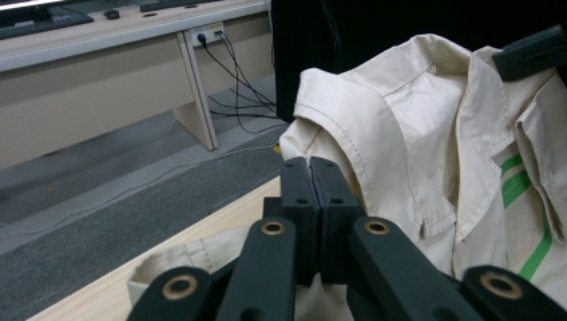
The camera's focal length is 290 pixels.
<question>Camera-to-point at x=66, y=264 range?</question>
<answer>Roughly 1.15 m.</answer>
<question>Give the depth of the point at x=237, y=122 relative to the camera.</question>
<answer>About 1.98 m.</answer>
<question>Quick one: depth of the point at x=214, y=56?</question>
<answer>Maybe 1.47 m.</answer>
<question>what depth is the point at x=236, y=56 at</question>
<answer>I'd estimate 1.53 m.</answer>
